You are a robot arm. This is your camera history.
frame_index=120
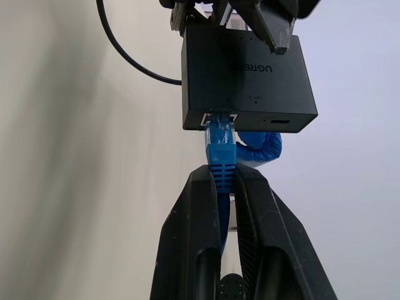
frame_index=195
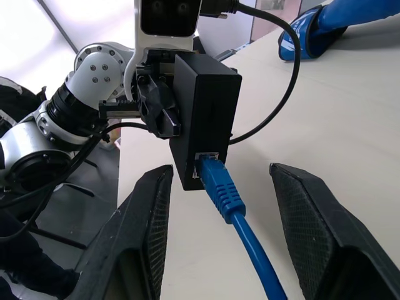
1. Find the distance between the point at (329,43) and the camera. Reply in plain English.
Roughly 47.5 cm.
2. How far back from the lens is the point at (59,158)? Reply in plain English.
Around 26.5 cm.
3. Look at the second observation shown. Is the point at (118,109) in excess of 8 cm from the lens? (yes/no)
Yes.
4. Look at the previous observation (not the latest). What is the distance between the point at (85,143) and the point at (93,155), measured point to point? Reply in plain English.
That's roughly 1.4 cm.
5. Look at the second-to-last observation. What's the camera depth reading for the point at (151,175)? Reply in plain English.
It's roughly 31.0 cm from the lens.
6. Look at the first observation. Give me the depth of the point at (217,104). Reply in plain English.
Roughly 10.2 cm from the viewpoint.
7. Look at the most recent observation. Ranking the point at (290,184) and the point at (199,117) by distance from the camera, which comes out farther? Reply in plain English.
The more distant is the point at (199,117).
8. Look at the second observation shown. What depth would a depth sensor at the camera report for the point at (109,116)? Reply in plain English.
It's roughly 18.7 cm from the lens.
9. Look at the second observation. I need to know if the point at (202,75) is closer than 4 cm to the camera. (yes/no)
No.
